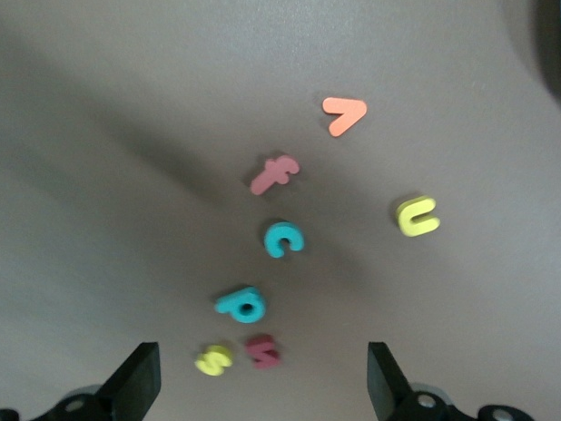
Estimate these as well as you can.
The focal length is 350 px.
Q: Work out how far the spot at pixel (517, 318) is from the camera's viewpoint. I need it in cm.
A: 26.0 centimetres.
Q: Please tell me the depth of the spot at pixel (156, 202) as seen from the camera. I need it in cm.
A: 23.2 centimetres.
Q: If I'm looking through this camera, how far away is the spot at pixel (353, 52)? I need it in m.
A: 0.197 metres.
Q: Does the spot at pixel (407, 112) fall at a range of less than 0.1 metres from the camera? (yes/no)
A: No.
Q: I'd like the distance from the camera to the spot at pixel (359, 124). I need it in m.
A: 0.211 metres.
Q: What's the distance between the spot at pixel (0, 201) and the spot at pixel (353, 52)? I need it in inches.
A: 9.6 inches.
